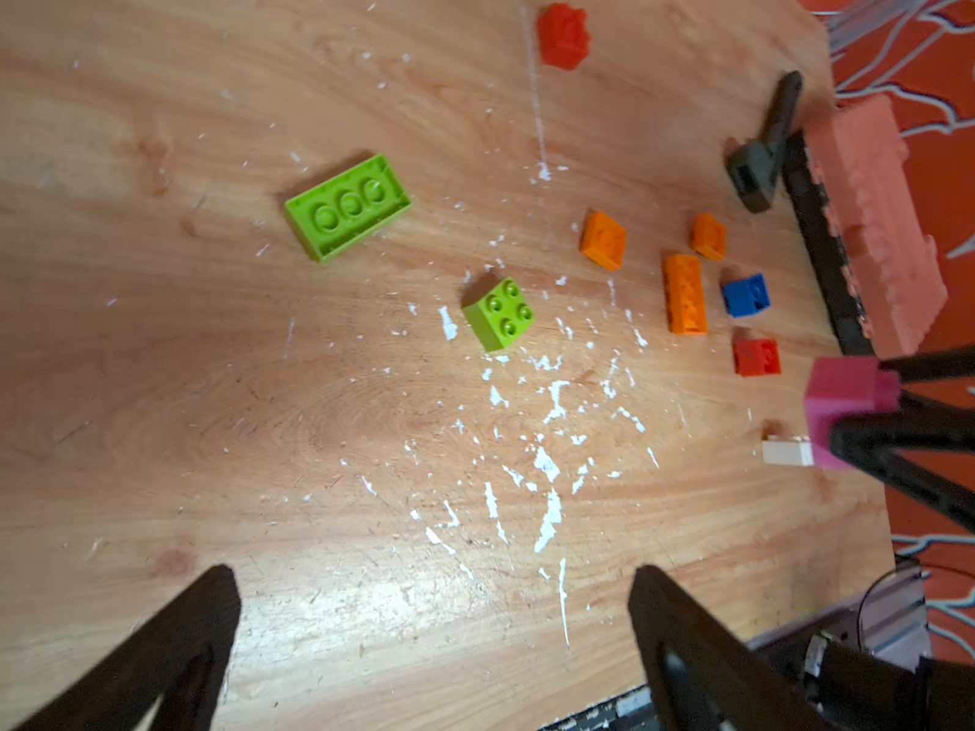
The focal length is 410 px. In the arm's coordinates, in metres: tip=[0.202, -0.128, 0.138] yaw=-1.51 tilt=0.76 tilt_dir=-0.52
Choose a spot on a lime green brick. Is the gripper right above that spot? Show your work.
Lime green brick: at (353, 204)
Where the gripper would land: (315, 496)
Gap right in the picture ≈ 0.014 m
Gap up in the picture ≈ 0.145 m
Picture right, in the arm's axes = (cos(yaw), sin(yaw)) = (cos(-1.51), sin(-1.51)) = (0.061, -0.998)
Picture up, in the arm's axes = (-sin(yaw), cos(yaw)) = (0.998, 0.061)
Move = gap right × picture right + gap up × picture up = 0.014 × (0.061, -0.998) + 0.145 × (0.998, 0.061) = (0.146, -0.005) m
Goal = tip + move = (0.202, -0.128) + (0.146, -0.005) = (0.348, -0.133) m
Length of the move = √(0.146² + (-0.005)²) = 0.146 m
Lined up (within 0.02 m)? 0.146 ≥ 0.02, so no
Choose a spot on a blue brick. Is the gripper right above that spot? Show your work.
Blue brick: at (748, 298)
Where the gripper would land: (315, 496)
Gap right in the picture ≈ 0.376 m
Gap up in the picture ≈ 0.134 m
Picture right, in the arm's axes = (cos(yaw), sin(yaw)) = (cos(-1.51), sin(-1.51)) = (0.061, -0.998)
Picture up, in the arm's axes = (-sin(yaw), cos(yaw)) = (0.998, 0.061)
Move = gap right × picture right + gap up × picture up = 0.376 × (0.061, -0.998) + 0.134 × (0.998, 0.061) = (0.157, -0.367) m
Goal = tip + move = (0.202, -0.128) + (0.157, -0.367) = (0.359, -0.495) m
Length of the move = √(0.157² + (-0.367)²) = 0.399 m
Lined up (within 0.02 m)? 0.399 ≥ 0.02, so no
